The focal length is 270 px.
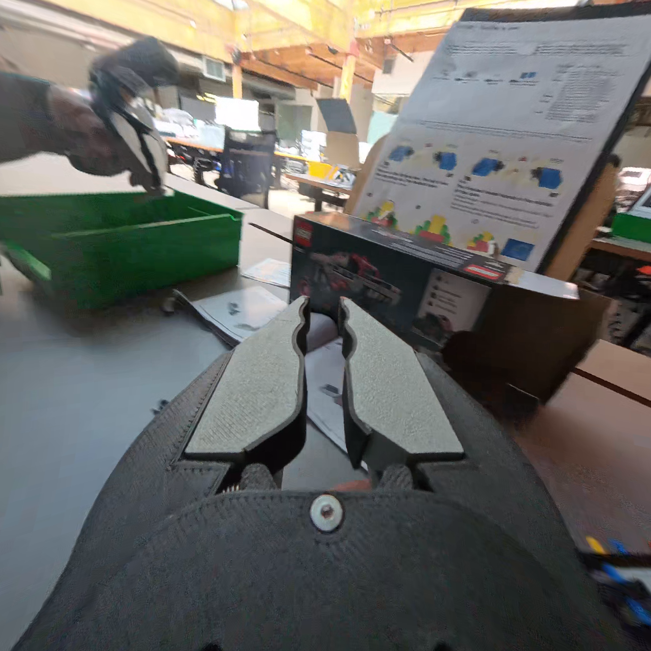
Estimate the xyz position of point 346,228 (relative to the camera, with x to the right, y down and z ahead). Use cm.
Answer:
(2.6, -12.1, 34.2)

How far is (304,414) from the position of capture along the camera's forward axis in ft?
0.27

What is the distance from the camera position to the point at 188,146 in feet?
10.71

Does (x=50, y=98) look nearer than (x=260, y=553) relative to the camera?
No

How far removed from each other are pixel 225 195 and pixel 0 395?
3.442 feet

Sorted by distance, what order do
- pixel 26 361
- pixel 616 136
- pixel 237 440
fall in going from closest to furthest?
pixel 237 440, pixel 26 361, pixel 616 136

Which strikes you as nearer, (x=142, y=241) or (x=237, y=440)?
(x=237, y=440)

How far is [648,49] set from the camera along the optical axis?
0.34 metres

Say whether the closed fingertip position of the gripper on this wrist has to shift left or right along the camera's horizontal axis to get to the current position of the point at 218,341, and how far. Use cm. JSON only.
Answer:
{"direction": "left", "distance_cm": 13.6}

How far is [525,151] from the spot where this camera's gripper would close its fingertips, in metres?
0.41

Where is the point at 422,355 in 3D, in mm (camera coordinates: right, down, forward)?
(33, 10, 94)

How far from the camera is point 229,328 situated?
13.83 inches

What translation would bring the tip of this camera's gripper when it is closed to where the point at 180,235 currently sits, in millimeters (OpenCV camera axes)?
(-218, -122, 259)

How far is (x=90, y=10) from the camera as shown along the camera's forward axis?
4525 mm

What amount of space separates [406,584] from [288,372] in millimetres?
57

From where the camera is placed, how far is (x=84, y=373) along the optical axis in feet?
0.91

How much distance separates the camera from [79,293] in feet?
1.12

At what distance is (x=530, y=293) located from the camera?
0.26 metres

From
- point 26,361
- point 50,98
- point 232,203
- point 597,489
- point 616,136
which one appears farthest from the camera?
point 232,203

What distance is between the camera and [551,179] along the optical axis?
1.144ft

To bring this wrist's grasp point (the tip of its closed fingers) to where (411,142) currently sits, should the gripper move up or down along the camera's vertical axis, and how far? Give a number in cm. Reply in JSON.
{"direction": "up", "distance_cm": 27.9}

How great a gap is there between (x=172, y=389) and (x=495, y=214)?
17.90 inches

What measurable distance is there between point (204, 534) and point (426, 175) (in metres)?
0.49

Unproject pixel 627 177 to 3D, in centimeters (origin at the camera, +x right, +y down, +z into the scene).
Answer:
(321.1, -157.9, 290.8)

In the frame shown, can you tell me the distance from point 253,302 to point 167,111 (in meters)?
6.46

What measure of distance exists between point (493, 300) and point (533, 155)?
25.9 cm

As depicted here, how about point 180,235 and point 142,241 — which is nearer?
point 142,241
